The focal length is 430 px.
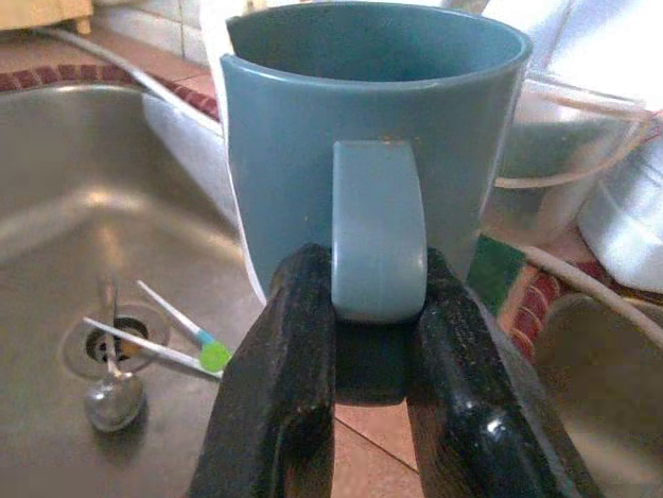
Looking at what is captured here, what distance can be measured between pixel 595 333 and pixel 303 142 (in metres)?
0.252

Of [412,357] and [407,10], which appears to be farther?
[407,10]

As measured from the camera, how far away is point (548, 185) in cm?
23.6

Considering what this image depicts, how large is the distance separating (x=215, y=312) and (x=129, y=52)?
0.317 meters

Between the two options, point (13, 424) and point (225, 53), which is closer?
point (225, 53)

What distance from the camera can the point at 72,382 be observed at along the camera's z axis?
13.77 inches

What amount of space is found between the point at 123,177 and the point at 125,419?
10.92 inches

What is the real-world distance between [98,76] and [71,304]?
0.761 feet

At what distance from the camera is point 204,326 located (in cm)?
40.3

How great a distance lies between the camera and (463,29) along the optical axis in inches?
5.48

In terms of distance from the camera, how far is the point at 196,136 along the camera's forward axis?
41.6 centimetres

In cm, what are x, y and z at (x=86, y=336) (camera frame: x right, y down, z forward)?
(-22.1, 7.8, 38.6)

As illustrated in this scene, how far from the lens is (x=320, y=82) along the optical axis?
0.080 meters

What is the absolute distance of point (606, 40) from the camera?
0.924 ft

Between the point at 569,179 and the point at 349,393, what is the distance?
0.209m

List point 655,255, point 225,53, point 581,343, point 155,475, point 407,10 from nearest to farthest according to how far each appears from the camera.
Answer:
1. point 225,53
2. point 407,10
3. point 655,255
4. point 581,343
5. point 155,475

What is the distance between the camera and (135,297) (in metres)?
0.425

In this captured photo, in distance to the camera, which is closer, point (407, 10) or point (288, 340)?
point (288, 340)

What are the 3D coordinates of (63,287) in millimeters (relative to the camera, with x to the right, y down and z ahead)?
(-268, 38, 426)

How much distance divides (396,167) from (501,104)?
0.032 m

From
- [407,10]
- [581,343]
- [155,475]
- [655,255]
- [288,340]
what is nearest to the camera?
[288,340]

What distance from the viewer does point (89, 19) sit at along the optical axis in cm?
53.4

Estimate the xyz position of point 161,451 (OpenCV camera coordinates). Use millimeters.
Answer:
(-123, 147, 311)
